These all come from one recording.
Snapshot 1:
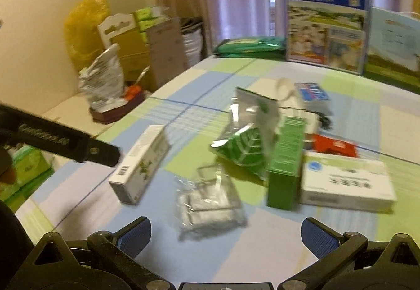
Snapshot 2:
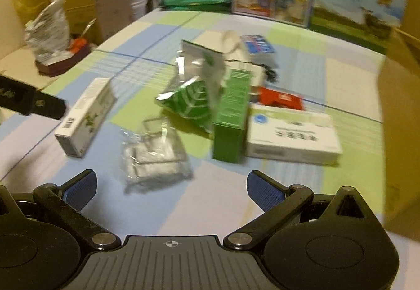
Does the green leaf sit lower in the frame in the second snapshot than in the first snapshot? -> No
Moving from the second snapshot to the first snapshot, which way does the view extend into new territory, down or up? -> Up
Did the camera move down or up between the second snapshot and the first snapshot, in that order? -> Up
